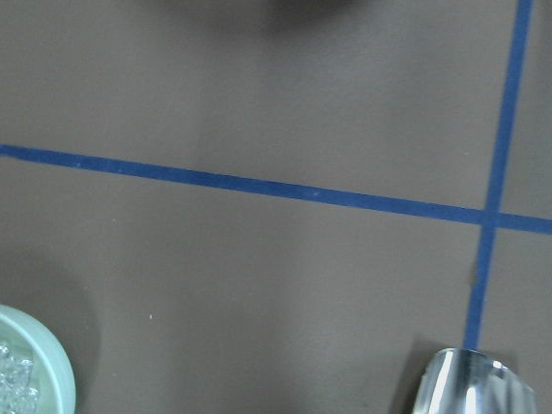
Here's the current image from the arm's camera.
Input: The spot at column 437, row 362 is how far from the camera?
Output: 0.295 m
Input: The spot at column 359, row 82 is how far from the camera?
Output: 0.307 m
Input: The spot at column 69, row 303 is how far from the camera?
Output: 0.322 m
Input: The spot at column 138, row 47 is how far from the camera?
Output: 0.316 m
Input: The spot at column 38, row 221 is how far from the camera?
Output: 0.322 m
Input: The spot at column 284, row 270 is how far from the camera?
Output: 0.312 m
